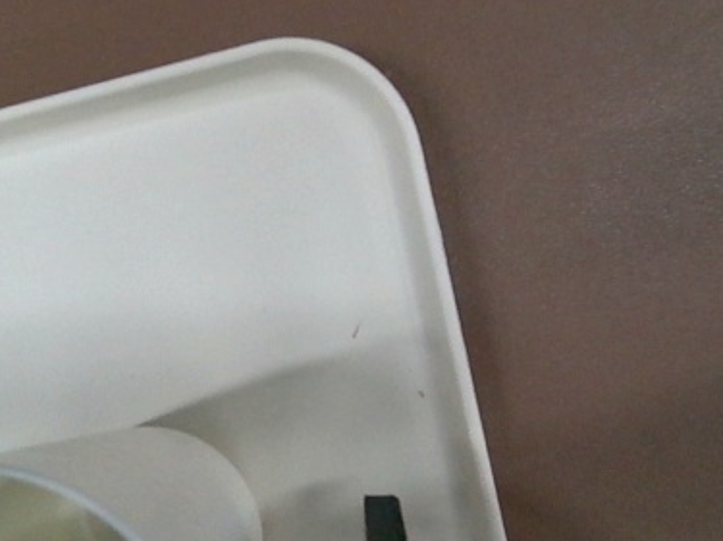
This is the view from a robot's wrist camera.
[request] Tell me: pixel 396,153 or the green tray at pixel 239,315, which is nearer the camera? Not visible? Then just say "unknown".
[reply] unknown
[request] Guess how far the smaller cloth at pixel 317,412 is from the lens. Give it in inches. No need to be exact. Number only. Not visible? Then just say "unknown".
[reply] unknown
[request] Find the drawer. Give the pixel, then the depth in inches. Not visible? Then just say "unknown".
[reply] unknown
[request] Which is closer to where the photo was taken from, pixel 201,243 or the cup at pixel 189,511? Not visible? Then just say "unknown".
[reply] cup at pixel 189,511
